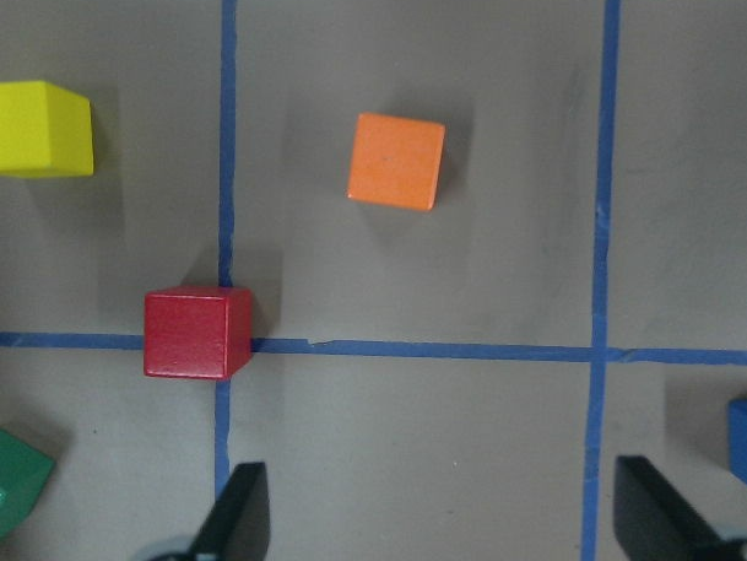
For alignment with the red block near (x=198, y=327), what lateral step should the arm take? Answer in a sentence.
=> With respect to the gripper tips, the lateral displacement of the red block near (x=198, y=327) is 12.4 centimetres left.
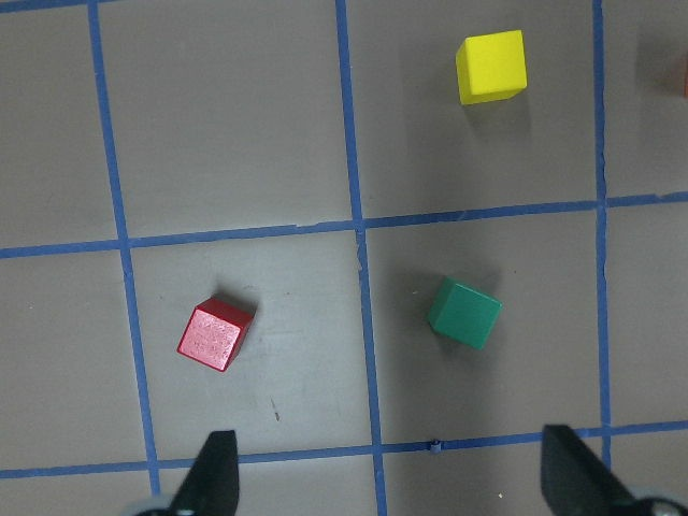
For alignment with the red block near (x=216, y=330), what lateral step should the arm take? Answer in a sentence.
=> With respect to the gripper tips, the lateral displacement of the red block near (x=216, y=330) is 13.6 centimetres left.
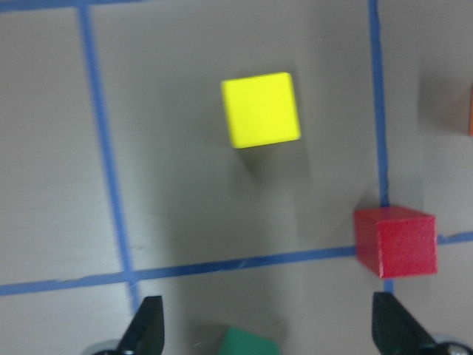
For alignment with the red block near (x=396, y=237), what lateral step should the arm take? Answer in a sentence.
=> With respect to the gripper tips, the lateral displacement of the red block near (x=396, y=237) is 11.2 centimetres right.
